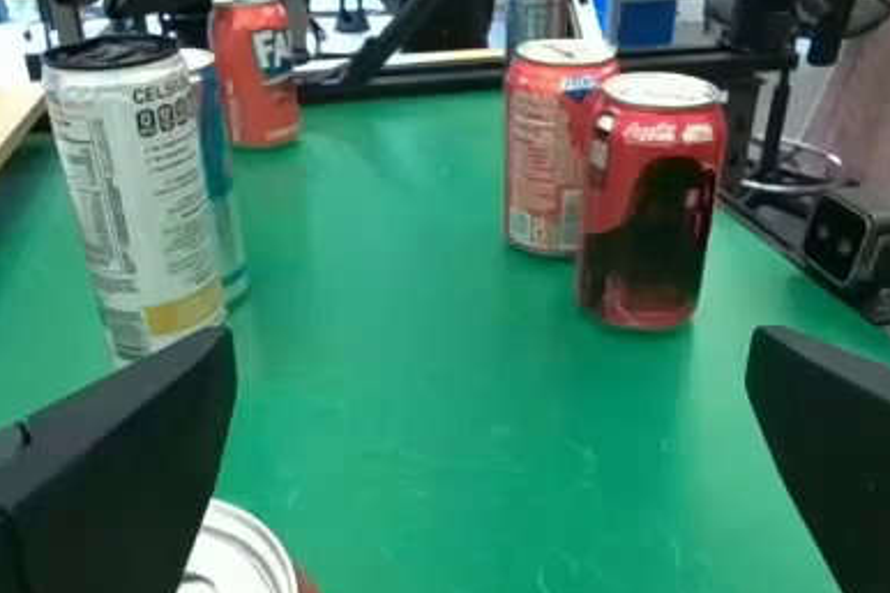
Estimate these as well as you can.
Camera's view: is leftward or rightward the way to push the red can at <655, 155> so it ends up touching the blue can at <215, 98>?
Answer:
leftward
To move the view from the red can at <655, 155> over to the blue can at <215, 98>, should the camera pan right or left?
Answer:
left
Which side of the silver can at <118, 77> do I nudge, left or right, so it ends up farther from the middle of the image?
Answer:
right
